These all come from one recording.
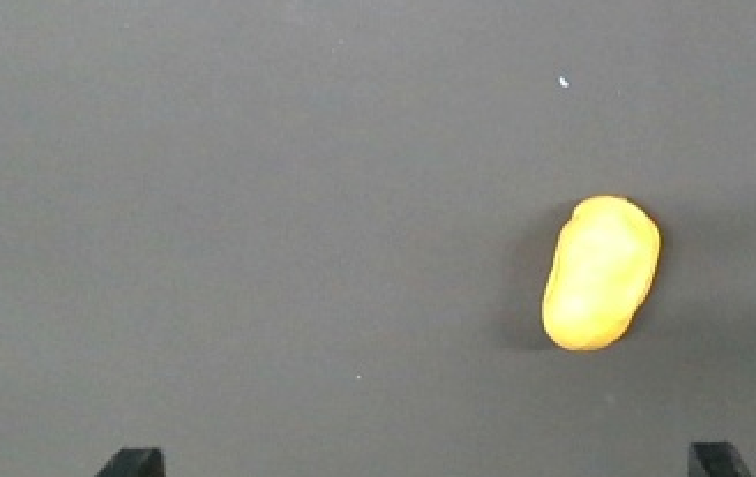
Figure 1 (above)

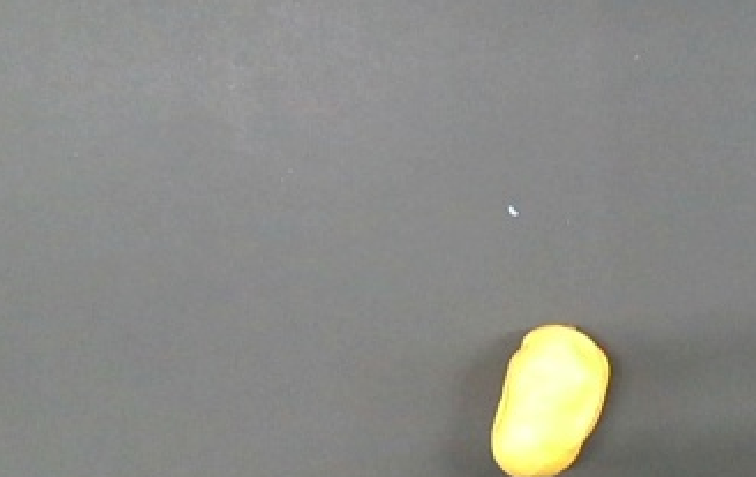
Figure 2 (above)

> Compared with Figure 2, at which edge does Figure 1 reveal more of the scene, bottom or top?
bottom
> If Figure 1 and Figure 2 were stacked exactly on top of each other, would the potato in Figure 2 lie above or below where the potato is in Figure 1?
below
